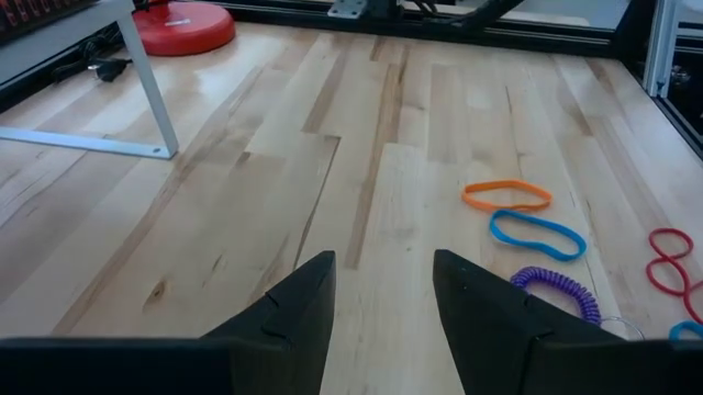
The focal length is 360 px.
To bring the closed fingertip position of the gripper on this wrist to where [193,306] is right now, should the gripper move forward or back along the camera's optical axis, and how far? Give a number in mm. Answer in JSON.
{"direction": "forward", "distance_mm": 119}

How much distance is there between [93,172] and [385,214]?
0.263m

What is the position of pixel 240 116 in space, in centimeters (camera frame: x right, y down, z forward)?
(-12.5, -9.2, 38.9)

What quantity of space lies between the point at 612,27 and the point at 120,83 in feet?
2.424

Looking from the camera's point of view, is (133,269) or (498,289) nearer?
(498,289)

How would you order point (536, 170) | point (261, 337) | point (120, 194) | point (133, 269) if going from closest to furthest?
point (261, 337) → point (133, 269) → point (120, 194) → point (536, 170)

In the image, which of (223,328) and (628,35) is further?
(628,35)

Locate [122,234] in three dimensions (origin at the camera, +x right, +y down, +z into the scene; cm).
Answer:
(-17.6, 2.5, 26.8)

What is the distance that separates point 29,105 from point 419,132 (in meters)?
0.431

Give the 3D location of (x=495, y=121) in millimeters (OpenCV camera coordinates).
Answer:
(158, -89, 396)

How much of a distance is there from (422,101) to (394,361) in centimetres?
30.8

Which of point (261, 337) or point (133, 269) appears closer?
point (261, 337)

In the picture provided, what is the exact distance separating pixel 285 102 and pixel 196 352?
40.4cm

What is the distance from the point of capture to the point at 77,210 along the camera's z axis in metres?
0.284

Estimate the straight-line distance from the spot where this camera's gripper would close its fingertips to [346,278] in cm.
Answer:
14.3

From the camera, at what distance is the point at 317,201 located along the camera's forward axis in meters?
0.300

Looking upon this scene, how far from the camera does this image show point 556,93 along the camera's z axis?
0.447 m

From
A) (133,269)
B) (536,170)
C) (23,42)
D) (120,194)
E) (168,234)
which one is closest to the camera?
(23,42)

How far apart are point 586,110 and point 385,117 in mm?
245

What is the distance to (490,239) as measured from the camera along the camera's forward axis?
27.6cm

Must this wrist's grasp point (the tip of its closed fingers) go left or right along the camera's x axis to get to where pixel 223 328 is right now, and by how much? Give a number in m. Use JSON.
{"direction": "left", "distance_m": 0.032}

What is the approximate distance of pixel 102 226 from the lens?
0.895 feet

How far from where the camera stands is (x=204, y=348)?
3.4 cm

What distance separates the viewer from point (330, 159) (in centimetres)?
34.0

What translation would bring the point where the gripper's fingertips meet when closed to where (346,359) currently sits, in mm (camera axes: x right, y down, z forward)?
(-15, 74, 99)

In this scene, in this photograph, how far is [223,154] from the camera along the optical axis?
34.1cm

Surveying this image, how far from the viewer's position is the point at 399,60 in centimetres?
50.0
